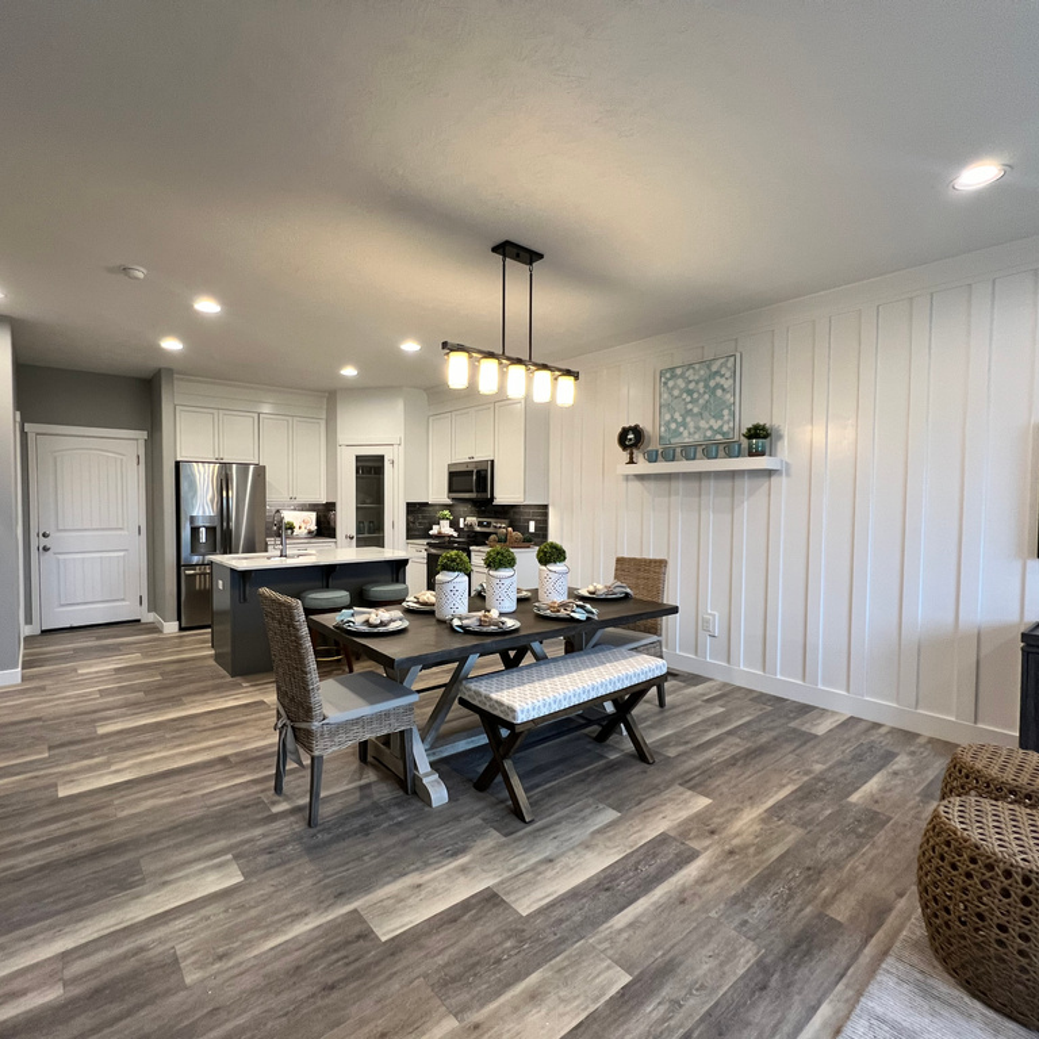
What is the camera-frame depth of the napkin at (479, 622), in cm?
257.4
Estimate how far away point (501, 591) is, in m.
2.879
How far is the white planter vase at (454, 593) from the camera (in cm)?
272.9
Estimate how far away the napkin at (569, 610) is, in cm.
285.0
